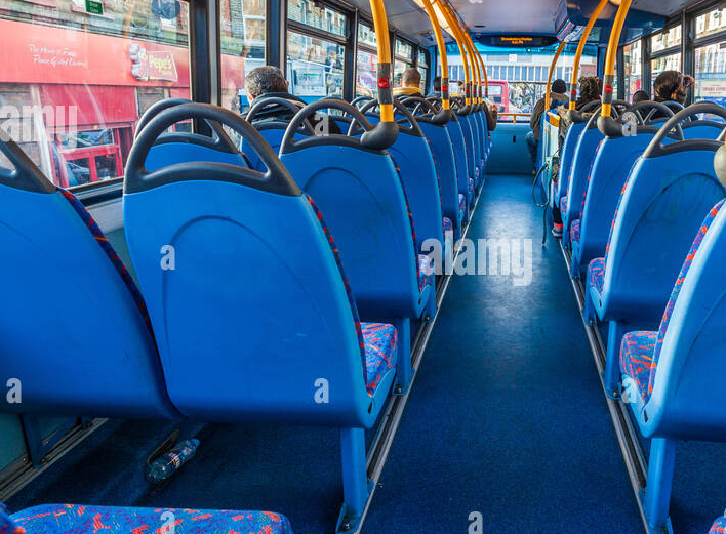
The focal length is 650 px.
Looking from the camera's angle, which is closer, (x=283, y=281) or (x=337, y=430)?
(x=283, y=281)

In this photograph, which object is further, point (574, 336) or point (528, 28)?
point (528, 28)

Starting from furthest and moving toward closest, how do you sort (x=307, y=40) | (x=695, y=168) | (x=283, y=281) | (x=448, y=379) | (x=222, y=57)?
(x=307, y=40) → (x=222, y=57) → (x=448, y=379) → (x=695, y=168) → (x=283, y=281)

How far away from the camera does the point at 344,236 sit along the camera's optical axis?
295cm

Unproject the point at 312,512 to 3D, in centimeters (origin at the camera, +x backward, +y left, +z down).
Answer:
(-236, 17, 89)

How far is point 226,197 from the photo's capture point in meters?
1.67

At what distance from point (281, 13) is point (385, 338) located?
448 centimetres

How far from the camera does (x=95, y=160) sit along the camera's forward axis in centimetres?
375

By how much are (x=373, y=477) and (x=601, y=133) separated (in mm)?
2586

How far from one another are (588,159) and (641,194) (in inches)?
69.3

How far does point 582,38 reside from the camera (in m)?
5.41

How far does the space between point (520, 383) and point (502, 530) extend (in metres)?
1.24

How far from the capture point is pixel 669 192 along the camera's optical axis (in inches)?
99.6

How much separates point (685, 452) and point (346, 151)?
1.91 m

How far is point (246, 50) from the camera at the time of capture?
17.8 feet

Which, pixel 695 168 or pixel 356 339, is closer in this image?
pixel 356 339

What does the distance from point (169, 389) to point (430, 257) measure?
1.88 metres

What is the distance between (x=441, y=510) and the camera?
231 cm

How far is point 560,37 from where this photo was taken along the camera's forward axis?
1224 cm

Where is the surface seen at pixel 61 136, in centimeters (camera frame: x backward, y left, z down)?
(-353, 144, -62)

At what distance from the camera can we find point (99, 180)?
3.74m

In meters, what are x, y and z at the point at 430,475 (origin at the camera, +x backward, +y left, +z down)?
(-2.55, -0.27, 0.84)

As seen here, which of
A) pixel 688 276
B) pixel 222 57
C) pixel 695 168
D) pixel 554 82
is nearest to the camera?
pixel 688 276
